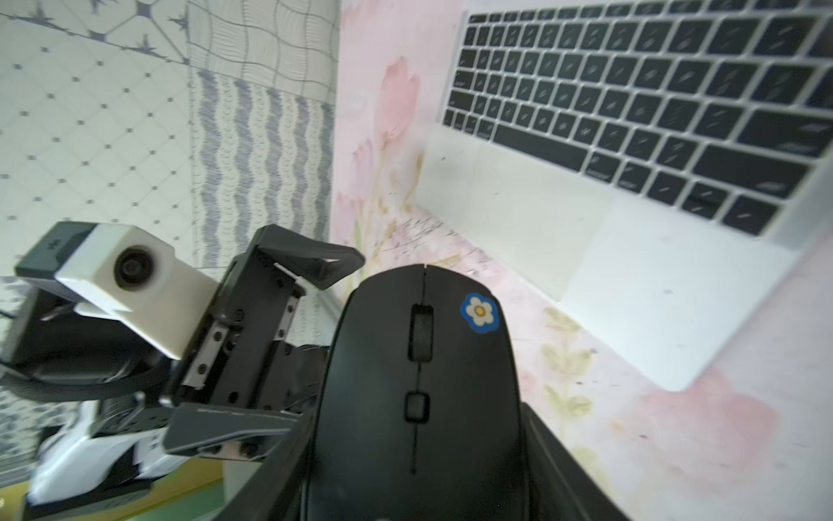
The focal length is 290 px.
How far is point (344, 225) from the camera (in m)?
0.610
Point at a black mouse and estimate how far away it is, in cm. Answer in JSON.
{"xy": [418, 449], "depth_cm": 7.3}
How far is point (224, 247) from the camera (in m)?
0.619
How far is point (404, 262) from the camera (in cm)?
43.1
